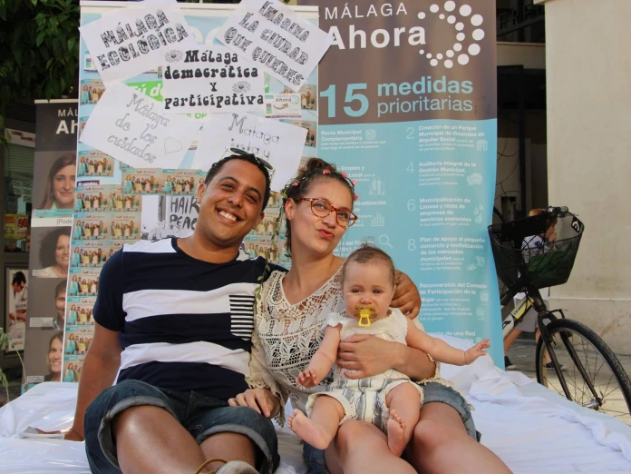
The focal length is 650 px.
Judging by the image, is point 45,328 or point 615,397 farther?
point 45,328

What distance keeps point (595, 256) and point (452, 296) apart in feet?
10.8

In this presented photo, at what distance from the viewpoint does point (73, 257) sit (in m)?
3.24

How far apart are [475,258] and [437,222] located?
265mm

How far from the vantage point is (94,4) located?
3267 mm

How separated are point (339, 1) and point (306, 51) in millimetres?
343

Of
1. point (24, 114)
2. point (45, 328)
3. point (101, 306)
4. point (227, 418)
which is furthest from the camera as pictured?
point (24, 114)

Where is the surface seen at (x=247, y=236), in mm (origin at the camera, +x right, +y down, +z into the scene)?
(-331, -2, 3195)

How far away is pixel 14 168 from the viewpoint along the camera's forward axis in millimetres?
5721

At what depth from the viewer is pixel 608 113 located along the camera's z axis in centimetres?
600

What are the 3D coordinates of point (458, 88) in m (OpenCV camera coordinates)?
(0.74, -0.77, 3.39)

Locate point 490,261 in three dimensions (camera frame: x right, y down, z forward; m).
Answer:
(0.89, 0.12, 3.35)

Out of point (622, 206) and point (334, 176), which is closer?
point (334, 176)

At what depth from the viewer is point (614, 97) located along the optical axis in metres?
5.99

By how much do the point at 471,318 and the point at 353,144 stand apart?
107 centimetres

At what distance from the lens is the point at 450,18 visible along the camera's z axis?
3390 millimetres

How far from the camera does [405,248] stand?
335cm

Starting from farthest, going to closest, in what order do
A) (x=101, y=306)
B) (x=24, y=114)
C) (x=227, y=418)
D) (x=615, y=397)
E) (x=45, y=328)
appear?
(x=24, y=114)
(x=45, y=328)
(x=615, y=397)
(x=101, y=306)
(x=227, y=418)

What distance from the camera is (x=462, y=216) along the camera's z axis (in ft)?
11.0

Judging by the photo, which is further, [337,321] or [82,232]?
[82,232]

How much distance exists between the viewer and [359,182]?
339 centimetres

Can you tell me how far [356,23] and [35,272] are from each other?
2552 millimetres

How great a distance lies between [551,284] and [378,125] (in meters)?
1.19
